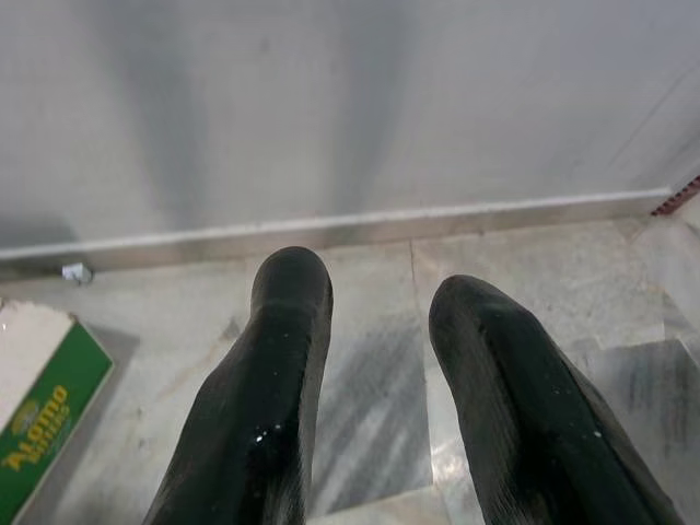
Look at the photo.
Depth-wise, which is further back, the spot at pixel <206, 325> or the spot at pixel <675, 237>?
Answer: the spot at pixel <675, 237>
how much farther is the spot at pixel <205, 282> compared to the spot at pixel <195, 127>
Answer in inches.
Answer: approx. 9.7 inches
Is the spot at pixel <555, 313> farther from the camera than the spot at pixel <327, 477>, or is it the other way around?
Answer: the spot at pixel <555, 313>
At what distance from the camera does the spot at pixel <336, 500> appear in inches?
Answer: approx. 28.4 inches
